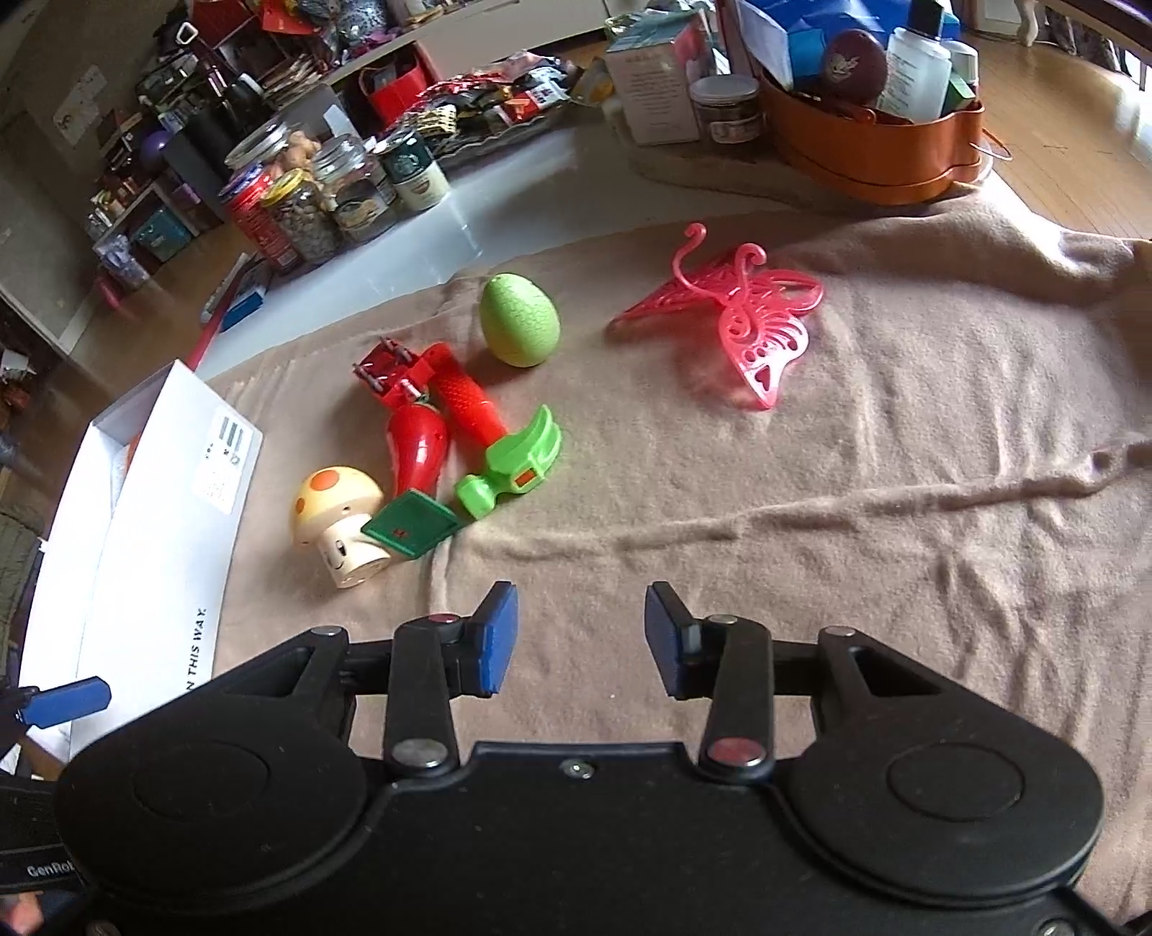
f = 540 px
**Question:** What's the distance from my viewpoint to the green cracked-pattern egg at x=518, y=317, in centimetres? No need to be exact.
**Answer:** Estimated at 32 cm.

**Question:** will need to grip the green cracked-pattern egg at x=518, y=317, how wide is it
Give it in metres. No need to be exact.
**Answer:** Around 0.05 m across.

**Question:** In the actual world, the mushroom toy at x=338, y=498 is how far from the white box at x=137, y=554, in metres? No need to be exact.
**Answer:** Approximately 0.18 m.

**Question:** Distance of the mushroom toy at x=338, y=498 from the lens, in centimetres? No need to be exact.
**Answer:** I'd say 29 cm.

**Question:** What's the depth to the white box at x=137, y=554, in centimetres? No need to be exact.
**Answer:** The camera is 28 cm from the white box at x=137, y=554.

